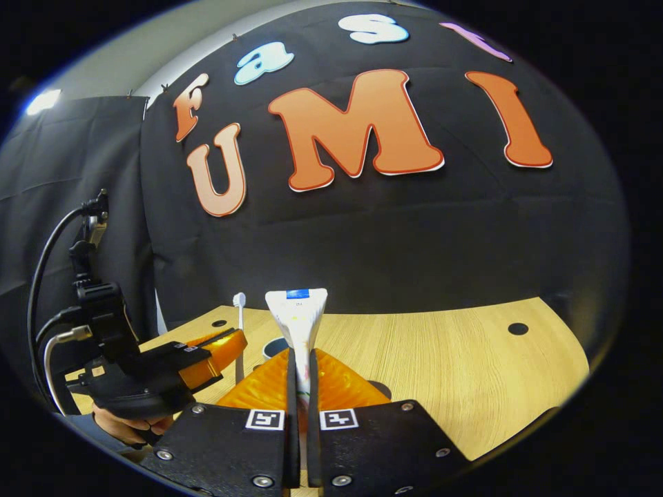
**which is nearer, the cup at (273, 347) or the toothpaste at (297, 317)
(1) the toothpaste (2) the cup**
1

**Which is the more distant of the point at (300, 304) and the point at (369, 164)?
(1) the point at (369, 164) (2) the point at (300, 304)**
1

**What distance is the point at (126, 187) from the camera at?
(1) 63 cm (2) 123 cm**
1

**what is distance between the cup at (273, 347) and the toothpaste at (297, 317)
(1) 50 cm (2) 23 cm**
2

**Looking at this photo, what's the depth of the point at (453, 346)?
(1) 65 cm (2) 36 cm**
2

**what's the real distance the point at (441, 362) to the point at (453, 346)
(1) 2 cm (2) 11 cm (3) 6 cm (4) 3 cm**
3

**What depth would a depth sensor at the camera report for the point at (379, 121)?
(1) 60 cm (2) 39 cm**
2

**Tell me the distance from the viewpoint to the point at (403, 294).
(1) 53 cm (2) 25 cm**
1

